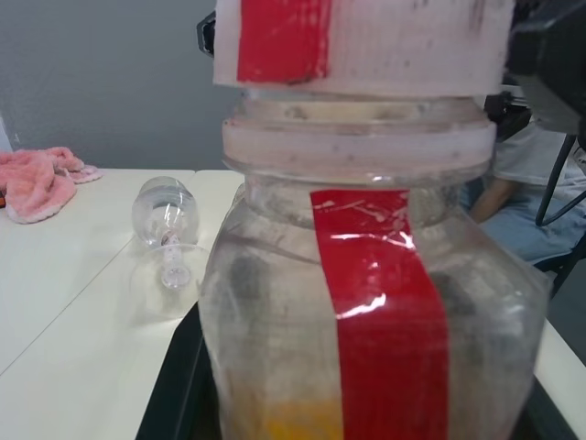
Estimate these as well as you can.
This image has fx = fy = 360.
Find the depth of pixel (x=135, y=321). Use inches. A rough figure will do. It's roughly 12in from the lens.
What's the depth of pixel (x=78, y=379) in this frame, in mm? 261mm, roughly.
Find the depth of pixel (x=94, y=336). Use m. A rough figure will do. Roughly 0.30m from the viewpoint.
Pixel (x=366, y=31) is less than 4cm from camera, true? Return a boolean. false
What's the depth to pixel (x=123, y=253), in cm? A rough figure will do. That's 41cm.
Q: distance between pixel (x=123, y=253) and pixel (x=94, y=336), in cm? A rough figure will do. Somewhere around 13cm.
